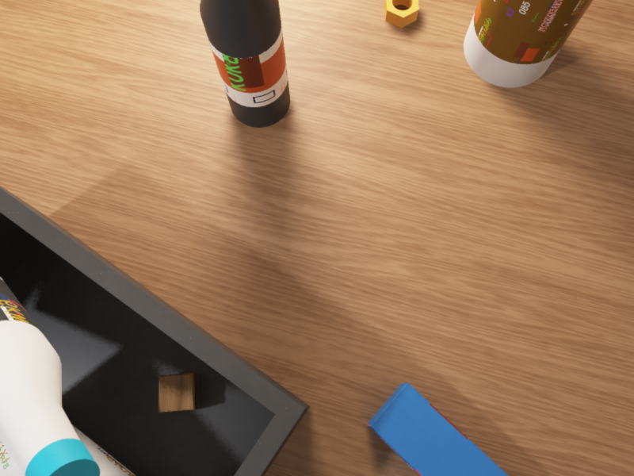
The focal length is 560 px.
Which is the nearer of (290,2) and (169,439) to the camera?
(169,439)

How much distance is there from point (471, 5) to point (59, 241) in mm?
461

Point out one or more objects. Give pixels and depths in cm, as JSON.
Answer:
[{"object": "cube", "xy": [180, 392], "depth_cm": 44.4}, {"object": "nut", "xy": [401, 15], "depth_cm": 55.6}]

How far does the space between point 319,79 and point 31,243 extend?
1.024ft

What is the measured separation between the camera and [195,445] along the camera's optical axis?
46.0 centimetres

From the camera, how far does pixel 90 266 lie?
0.383 meters

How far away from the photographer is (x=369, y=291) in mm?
496

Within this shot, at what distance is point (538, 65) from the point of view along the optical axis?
0.519 m

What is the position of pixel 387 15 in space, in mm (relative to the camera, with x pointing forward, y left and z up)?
(565, -72, 226)

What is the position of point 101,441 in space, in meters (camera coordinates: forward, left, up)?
(0.462, 0.180, -0.169)

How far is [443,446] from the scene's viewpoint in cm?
42.5

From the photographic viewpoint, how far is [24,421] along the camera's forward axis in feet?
0.938

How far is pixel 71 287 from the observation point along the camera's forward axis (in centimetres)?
49.9

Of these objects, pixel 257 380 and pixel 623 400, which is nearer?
pixel 257 380

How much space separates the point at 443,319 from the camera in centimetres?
48.9

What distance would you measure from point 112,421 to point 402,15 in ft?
1.525

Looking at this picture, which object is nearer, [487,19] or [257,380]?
[257,380]

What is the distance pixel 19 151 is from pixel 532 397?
524mm
